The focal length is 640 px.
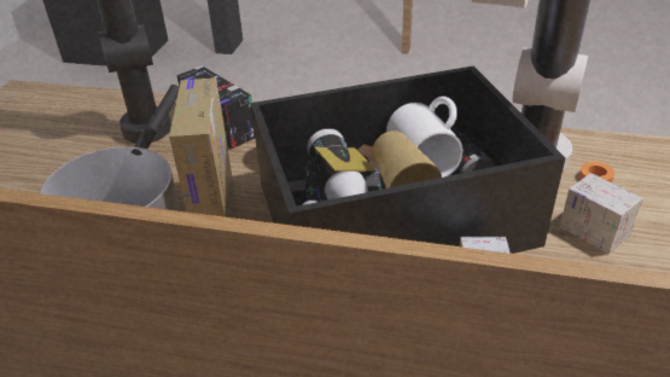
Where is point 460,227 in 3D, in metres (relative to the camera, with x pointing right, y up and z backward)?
(0.182, -0.057, -0.931)

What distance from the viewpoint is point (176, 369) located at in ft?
2.664

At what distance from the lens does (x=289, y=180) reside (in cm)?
115.8

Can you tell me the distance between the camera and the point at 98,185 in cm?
108.9

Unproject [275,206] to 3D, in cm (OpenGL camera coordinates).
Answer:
(-9.2, -2.7, -97.8)

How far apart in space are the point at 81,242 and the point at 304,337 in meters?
0.270

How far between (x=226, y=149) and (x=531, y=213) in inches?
20.15

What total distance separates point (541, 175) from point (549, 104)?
0.220m

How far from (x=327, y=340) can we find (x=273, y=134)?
0.476 meters

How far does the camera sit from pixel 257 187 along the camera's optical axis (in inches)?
45.44

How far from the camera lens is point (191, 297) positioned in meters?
0.715

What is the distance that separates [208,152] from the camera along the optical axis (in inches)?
36.31

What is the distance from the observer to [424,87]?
1.121 meters

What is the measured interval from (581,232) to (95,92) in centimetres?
107.9

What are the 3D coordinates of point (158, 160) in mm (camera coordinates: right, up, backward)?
(-291, 47, -1049)

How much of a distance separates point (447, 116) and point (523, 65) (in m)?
0.165

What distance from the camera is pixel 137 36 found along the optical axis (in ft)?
3.863

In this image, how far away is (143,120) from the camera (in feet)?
4.167
